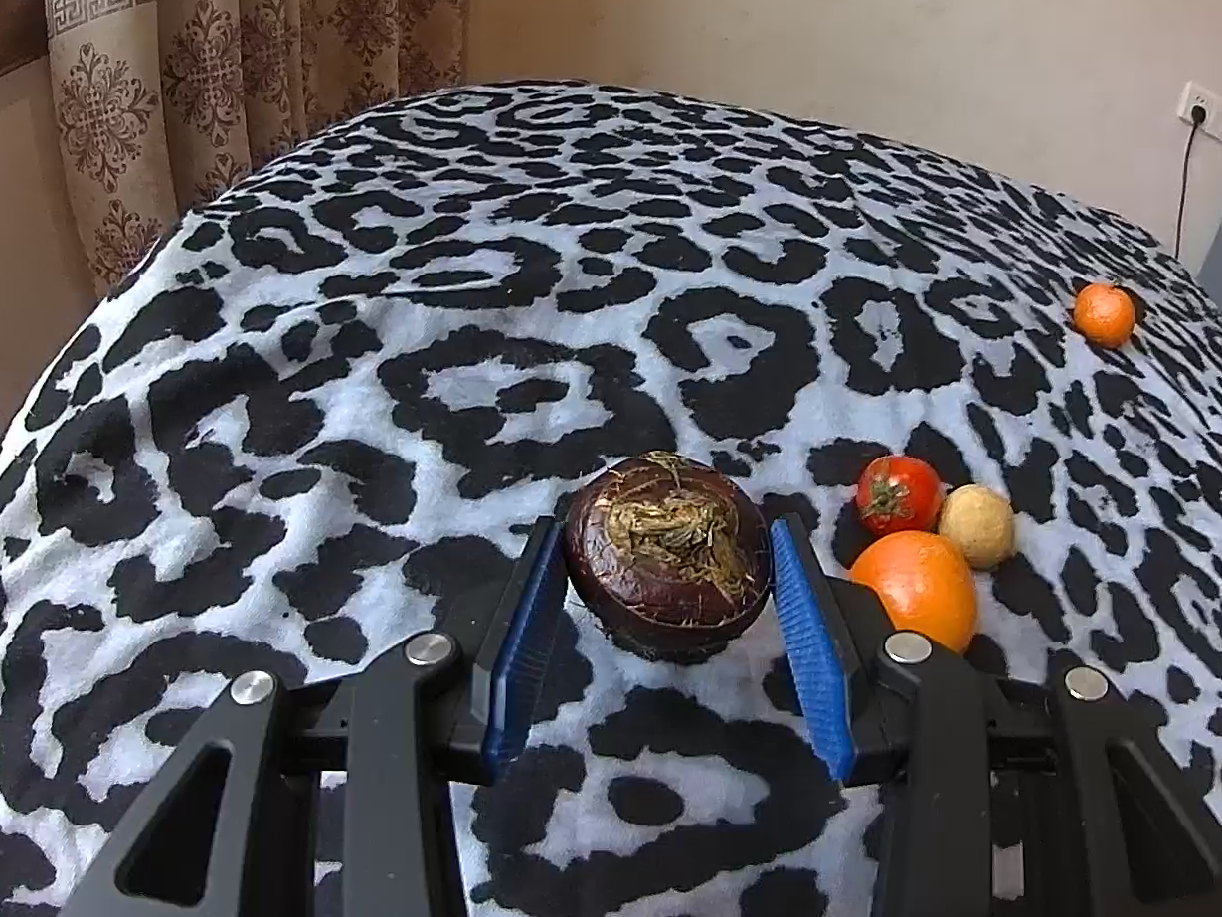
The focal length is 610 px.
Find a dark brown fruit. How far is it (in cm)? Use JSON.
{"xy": [665, 546], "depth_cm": 10.9}
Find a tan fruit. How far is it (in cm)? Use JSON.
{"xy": [980, 524], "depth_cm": 16.8}
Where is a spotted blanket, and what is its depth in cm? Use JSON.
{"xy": [328, 407], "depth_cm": 18.0}
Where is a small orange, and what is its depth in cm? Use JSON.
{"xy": [1102, 313], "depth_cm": 27.6}
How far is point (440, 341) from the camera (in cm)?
20.8
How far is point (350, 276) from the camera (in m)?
0.225
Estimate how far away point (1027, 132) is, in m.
0.976
